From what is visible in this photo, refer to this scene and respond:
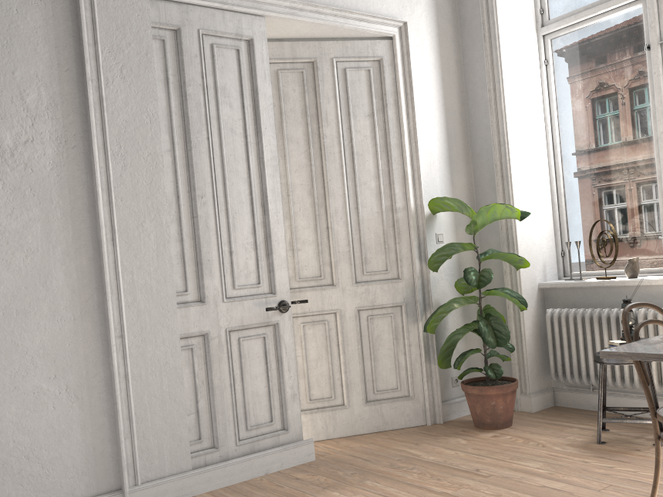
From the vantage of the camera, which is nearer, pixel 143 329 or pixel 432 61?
pixel 143 329

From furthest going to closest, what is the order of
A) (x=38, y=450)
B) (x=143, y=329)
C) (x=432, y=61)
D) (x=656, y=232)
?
1. (x=432, y=61)
2. (x=656, y=232)
3. (x=143, y=329)
4. (x=38, y=450)

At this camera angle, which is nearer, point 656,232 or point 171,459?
point 171,459

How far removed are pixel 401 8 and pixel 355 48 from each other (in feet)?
1.60

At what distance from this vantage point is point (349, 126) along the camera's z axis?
4910mm

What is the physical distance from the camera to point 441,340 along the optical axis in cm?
507

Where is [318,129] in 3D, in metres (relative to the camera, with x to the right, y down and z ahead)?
(-0.10, -0.84, 4.85)

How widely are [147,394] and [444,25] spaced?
3530 millimetres

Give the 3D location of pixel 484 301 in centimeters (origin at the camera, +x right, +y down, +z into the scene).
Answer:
(120, 42, 538)

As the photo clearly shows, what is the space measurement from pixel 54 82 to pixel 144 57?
538 mm

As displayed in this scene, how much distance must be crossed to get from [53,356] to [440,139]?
3185mm

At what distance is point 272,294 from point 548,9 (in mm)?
3163

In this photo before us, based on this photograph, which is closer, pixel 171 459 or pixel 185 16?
pixel 171 459

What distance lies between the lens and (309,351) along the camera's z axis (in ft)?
15.6

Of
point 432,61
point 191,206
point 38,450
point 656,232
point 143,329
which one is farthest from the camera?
point 432,61

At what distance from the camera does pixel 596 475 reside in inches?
141

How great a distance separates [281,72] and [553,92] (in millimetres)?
2137

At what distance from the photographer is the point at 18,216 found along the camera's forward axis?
11.0ft

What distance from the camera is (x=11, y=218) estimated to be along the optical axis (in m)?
3.32

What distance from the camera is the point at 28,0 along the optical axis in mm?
3454

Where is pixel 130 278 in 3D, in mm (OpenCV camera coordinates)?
(-1087, 163, 3665)

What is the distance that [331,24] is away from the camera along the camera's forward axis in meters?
4.64

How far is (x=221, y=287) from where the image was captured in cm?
402
